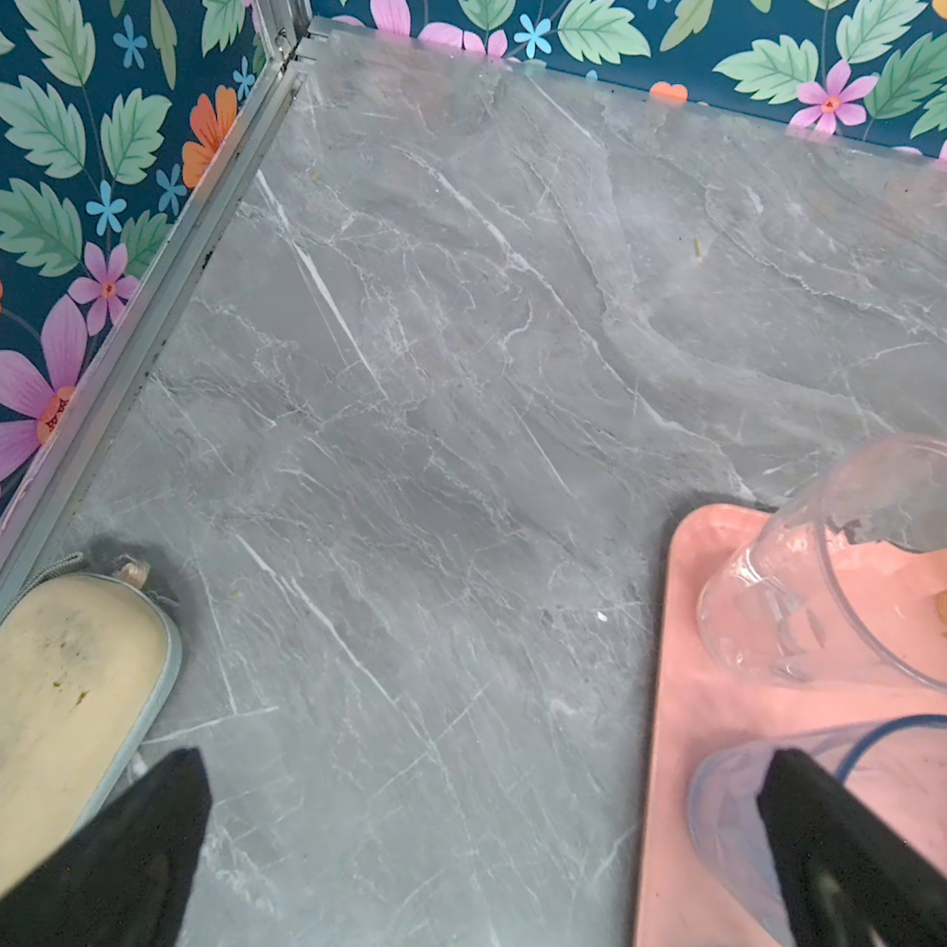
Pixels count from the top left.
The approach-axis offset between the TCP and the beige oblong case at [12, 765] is 9.2 cm.
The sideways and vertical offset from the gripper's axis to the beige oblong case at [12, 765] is 19.5 cm left and 12.2 cm down.
